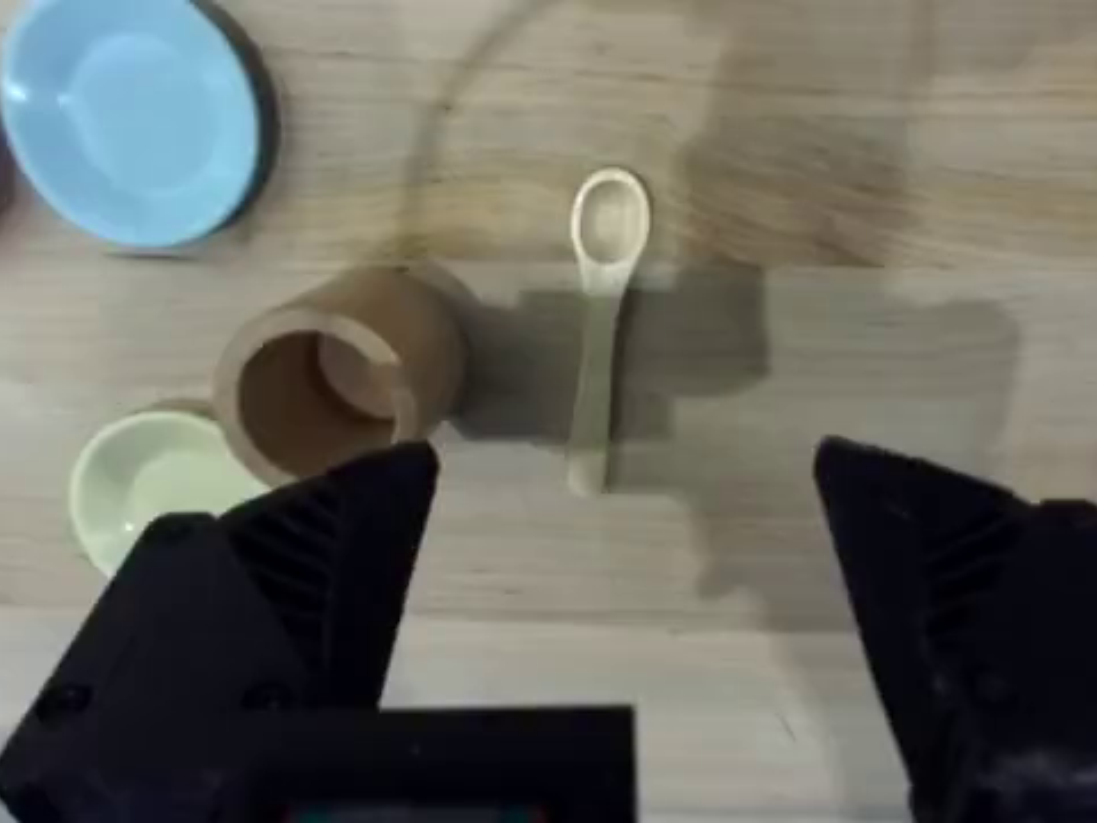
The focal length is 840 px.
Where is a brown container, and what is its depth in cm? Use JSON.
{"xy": [339, 378], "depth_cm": 27.2}
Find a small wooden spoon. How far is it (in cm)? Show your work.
Pixel: (613, 204)
Opposite edges: (606, 472), (612, 170)
Size in the image = √((612 − 606)² + (472 − 170)²) = 302 px
Real size ≈ 10.1 cm
Distance from the camera = focal length × real size ÷ size in the image = 840 × 10.1 ÷ 302 = 28.1 cm
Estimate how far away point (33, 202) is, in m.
0.271
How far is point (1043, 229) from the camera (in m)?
0.262
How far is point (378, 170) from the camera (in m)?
0.264
